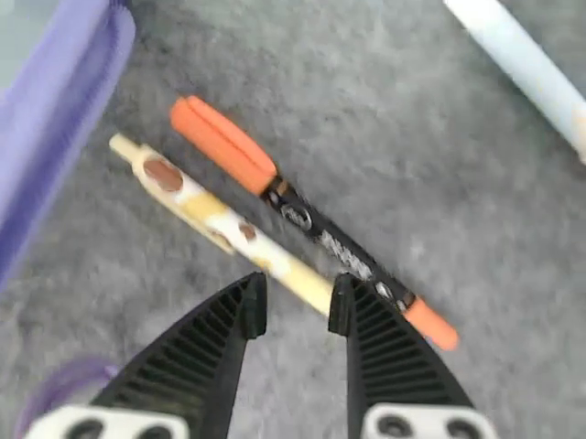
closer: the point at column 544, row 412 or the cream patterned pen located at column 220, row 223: The cream patterned pen located at column 220, row 223
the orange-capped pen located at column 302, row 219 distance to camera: 15.7cm
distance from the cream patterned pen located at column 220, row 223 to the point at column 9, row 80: 9.0cm
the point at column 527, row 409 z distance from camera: 19.0cm
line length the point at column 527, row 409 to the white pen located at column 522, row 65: 15.1cm
